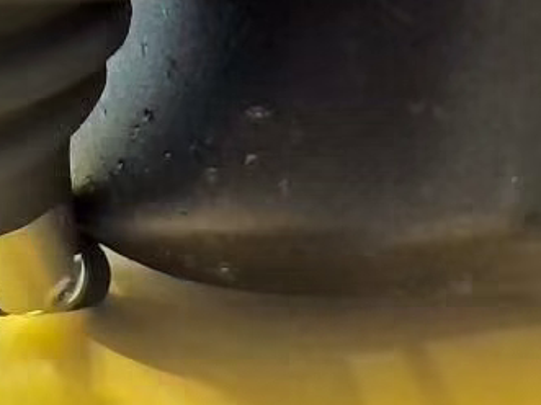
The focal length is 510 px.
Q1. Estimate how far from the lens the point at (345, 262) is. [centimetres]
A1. Around 7.9 centimetres

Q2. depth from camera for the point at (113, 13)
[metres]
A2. Around 0.063 metres

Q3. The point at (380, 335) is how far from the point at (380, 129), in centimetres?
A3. Around 6.9 centimetres

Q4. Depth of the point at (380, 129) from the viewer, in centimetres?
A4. Around 7.3 centimetres

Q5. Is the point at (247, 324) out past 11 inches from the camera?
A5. No

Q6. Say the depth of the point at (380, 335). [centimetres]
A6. Around 12.6 centimetres

